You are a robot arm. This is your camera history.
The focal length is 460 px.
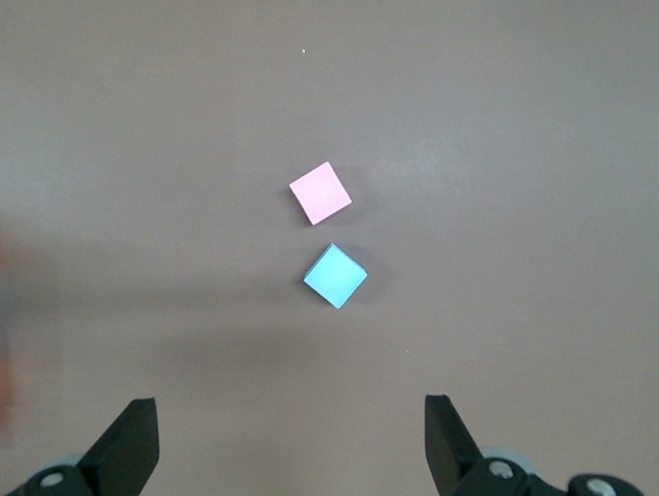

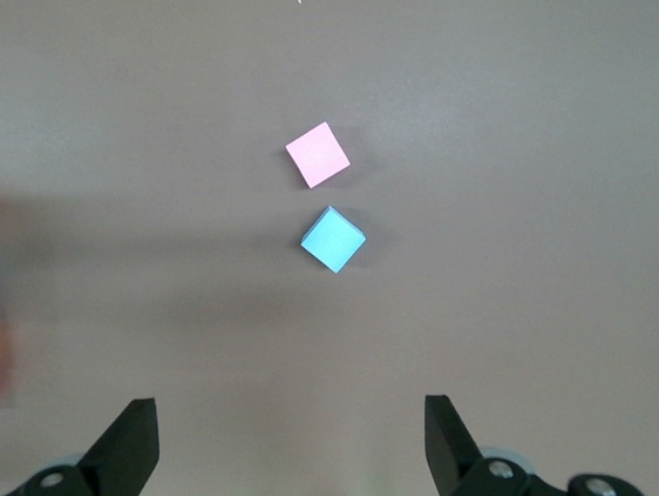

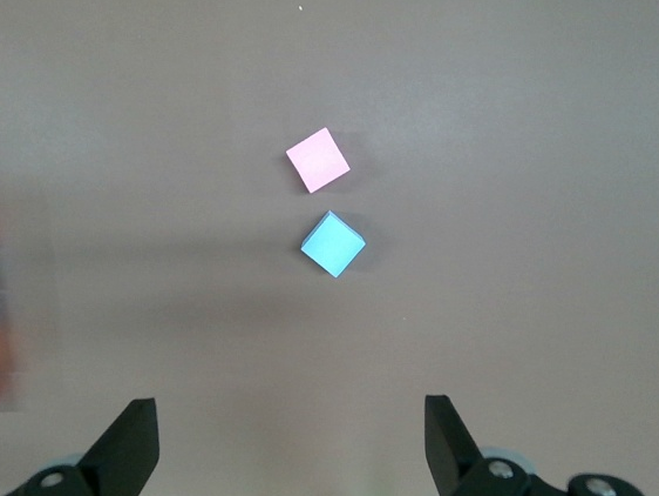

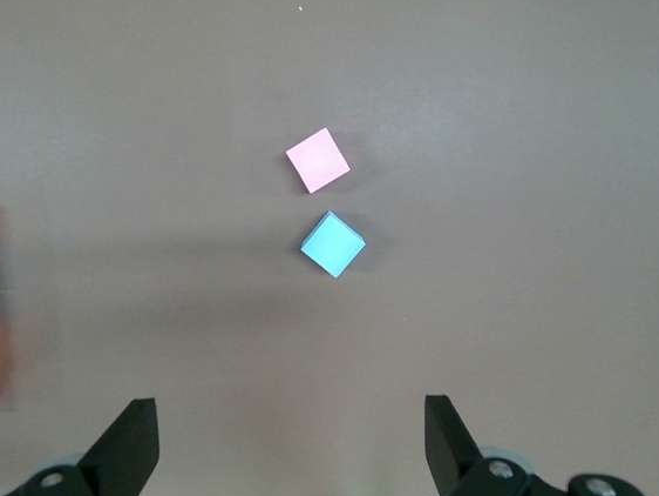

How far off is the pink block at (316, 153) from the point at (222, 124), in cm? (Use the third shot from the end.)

15.0

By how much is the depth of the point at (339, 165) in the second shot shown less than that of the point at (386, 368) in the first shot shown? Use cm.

9.6

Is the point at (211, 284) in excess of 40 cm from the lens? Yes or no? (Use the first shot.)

Yes

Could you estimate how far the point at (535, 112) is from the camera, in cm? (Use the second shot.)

61.0

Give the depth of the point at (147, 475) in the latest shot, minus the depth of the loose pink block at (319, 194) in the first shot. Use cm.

-44.7

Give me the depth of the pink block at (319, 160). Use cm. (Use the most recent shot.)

57.0

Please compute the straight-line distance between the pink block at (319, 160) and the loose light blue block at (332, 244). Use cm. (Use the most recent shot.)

10.9

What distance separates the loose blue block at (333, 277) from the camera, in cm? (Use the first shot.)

59.6

